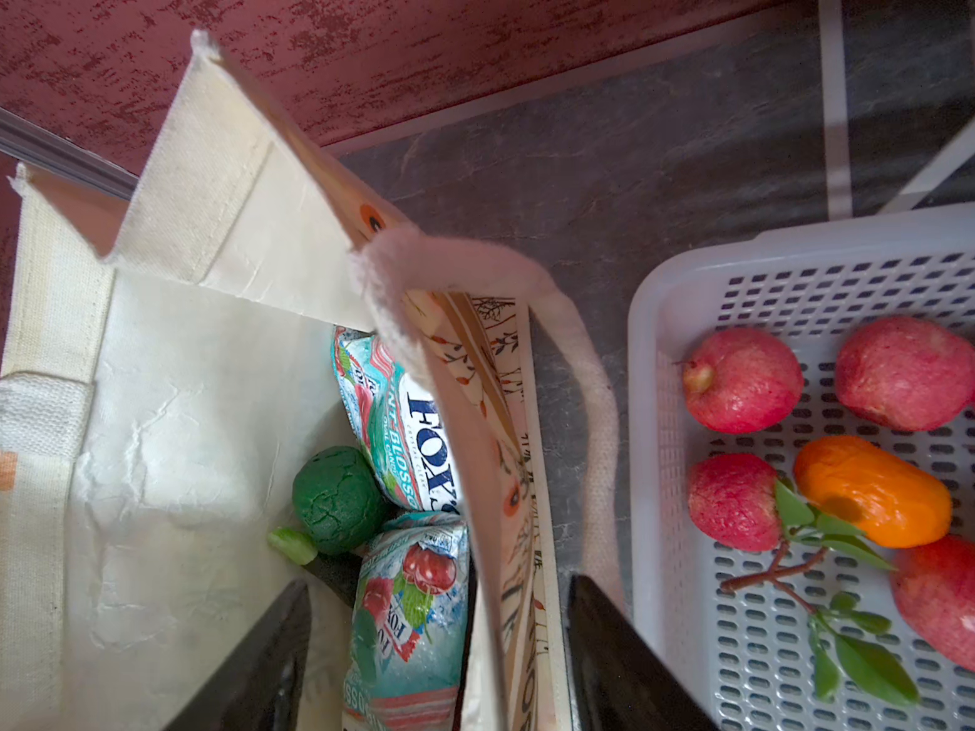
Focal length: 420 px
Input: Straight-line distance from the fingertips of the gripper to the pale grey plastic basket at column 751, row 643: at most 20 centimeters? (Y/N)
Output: N
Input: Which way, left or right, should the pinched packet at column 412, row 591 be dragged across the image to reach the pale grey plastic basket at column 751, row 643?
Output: right
